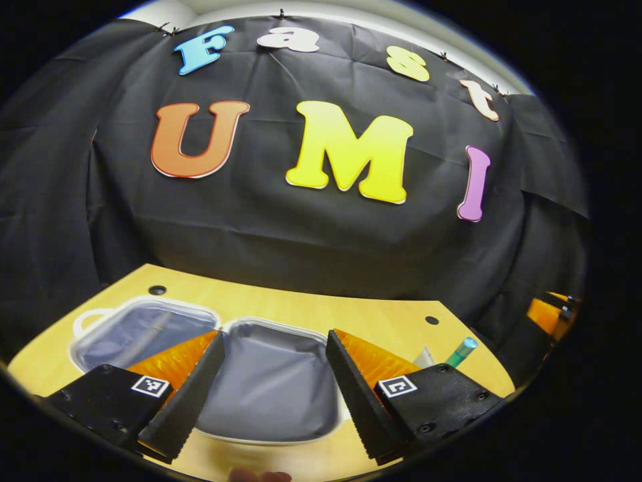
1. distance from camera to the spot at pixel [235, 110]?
The depth is 45.1 centimeters.
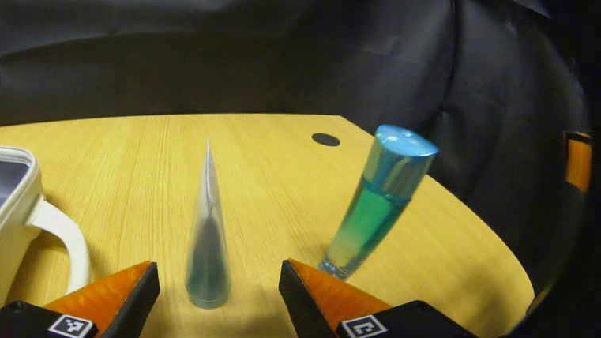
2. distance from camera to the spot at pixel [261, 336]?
The depth is 13.9 centimeters.
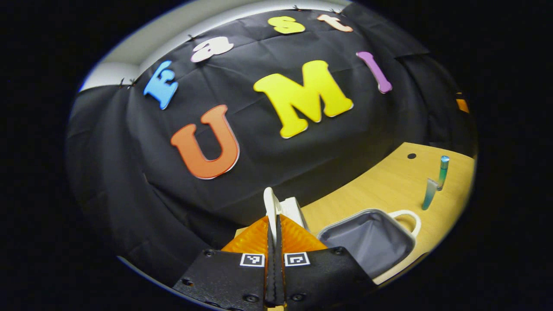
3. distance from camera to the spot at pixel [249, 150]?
The depth is 53.9 centimeters.
